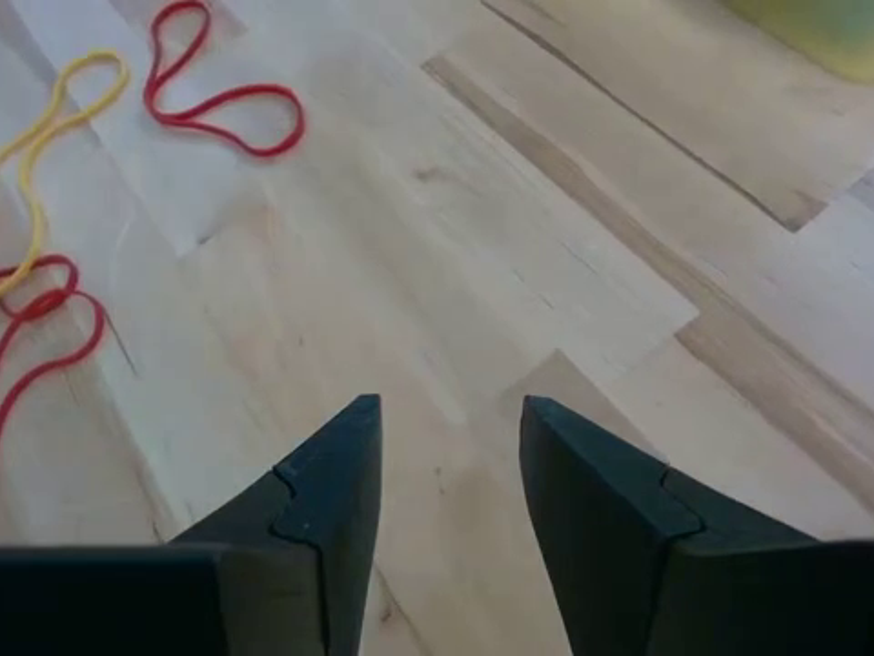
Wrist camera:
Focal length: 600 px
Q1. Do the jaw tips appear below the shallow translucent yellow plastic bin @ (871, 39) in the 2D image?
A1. Yes.

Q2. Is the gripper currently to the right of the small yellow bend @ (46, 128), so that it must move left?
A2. Yes.

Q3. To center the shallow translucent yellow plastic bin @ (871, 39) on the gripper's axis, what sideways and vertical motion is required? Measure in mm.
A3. Right 168 mm, up 79 mm.

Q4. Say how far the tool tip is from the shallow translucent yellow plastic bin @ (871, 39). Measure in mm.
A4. Approximately 242 mm.

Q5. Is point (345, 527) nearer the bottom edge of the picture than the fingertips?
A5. Yes.

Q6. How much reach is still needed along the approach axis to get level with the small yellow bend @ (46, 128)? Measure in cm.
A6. Roughly 19.9 cm.

